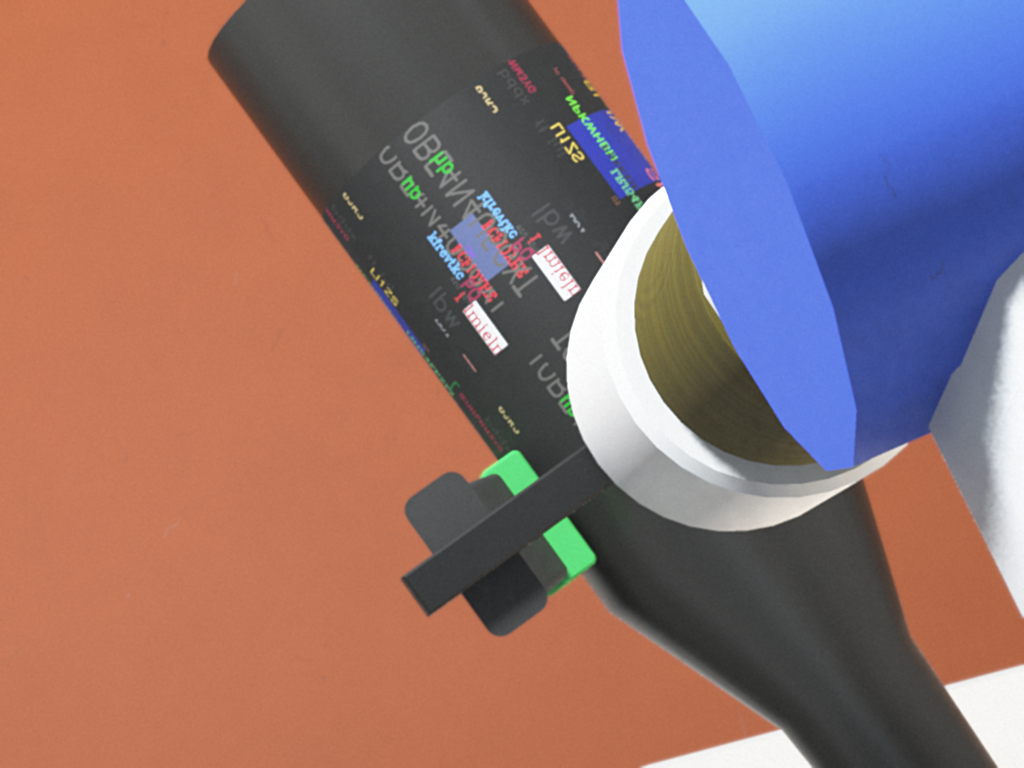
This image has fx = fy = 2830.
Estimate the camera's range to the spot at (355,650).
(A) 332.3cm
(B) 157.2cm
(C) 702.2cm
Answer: B
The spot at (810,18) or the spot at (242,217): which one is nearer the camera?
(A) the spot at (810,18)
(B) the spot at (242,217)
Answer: A
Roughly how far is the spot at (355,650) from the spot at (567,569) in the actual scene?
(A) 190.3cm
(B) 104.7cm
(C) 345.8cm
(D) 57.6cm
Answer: B
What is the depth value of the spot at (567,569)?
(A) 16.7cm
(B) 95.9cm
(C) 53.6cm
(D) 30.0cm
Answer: C
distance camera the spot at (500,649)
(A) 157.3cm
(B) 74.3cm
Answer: A
